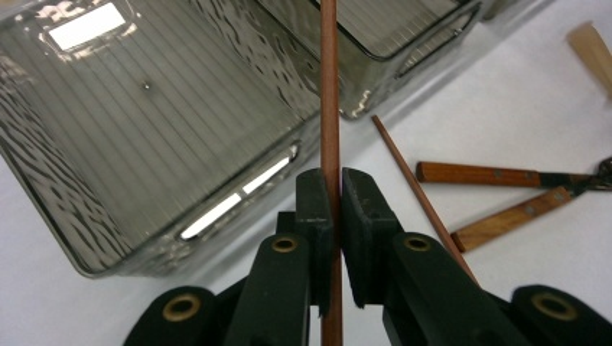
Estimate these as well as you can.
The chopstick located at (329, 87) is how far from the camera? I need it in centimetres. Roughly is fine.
9 centimetres.
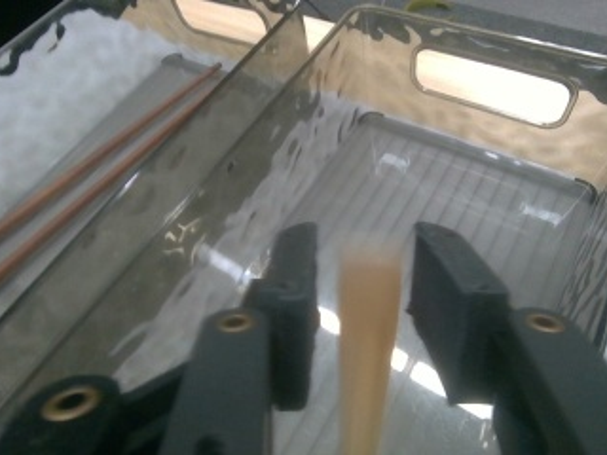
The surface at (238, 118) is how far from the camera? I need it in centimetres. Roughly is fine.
22 centimetres.
